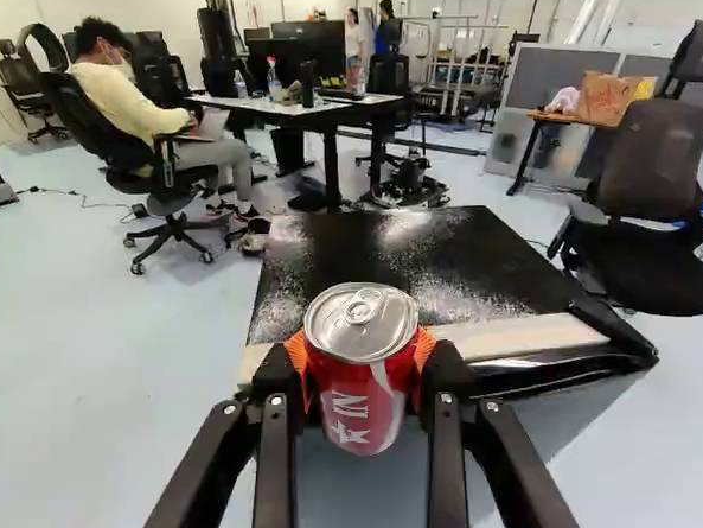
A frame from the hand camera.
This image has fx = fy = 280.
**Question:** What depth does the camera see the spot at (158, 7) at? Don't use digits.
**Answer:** Five hundred three centimetres.

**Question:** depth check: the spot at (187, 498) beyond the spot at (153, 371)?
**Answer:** No.

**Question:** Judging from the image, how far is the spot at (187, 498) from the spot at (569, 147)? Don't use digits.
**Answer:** Three hundred seventy-five centimetres.

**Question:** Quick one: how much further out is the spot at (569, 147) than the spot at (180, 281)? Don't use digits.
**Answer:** One hundred eleven centimetres.

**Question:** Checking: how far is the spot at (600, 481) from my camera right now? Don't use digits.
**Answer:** Eighty-two centimetres.

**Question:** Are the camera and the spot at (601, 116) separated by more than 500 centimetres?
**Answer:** No.

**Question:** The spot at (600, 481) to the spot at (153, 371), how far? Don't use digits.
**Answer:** One hundred seventy-one centimetres.

